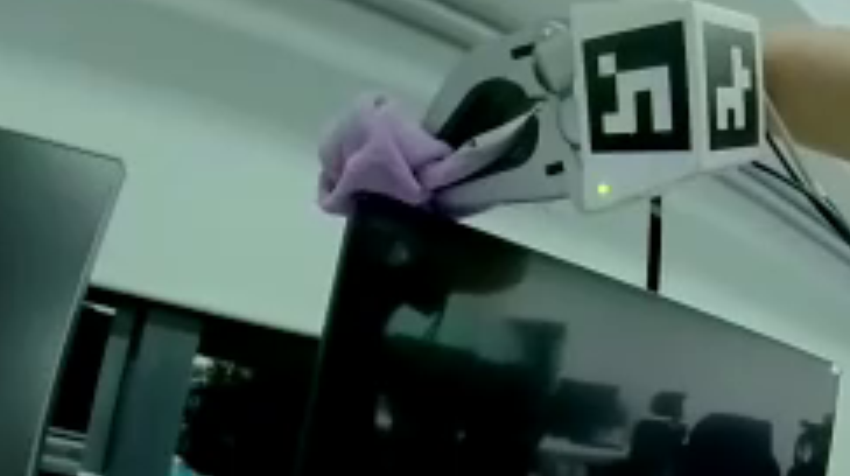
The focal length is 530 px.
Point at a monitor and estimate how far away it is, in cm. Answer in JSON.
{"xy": [522, 407], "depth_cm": 35.6}
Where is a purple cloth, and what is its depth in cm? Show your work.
Position in the image: (383, 152)
Opposite edges: (334, 214), (421, 127)
Apparent size = √((421 − 334)² + (214 − 127)²) = 123 px
Real size ≈ 7.7 cm
Distance = focal length × real size ÷ apparent size = 530 × 7.7 ÷ 123 = 33.2 cm
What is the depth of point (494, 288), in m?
0.354
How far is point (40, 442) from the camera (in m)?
0.198
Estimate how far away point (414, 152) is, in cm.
31.7
